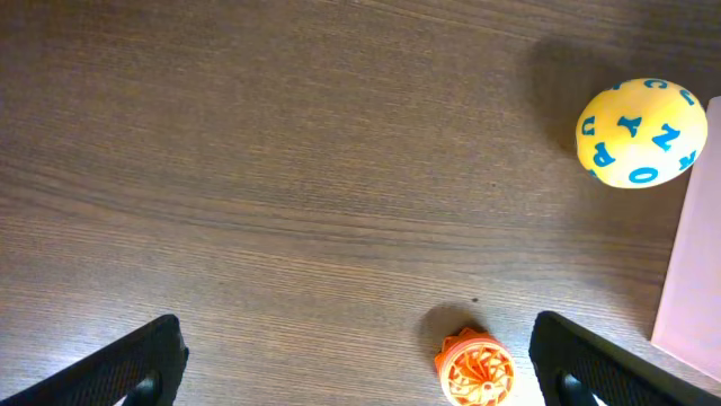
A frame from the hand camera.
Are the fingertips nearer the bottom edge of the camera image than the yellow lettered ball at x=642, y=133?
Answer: yes
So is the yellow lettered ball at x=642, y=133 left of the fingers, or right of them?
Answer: right
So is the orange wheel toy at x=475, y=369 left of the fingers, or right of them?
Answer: right
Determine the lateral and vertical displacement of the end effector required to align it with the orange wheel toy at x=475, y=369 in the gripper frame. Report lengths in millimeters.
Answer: right by 77 millimeters / down by 135 millimeters
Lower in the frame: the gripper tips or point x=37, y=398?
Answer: point x=37, y=398
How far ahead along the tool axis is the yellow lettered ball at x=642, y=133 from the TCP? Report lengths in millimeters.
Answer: approximately 127 millimeters
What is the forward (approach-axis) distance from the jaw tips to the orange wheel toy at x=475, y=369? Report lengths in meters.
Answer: approximately 0.100 meters
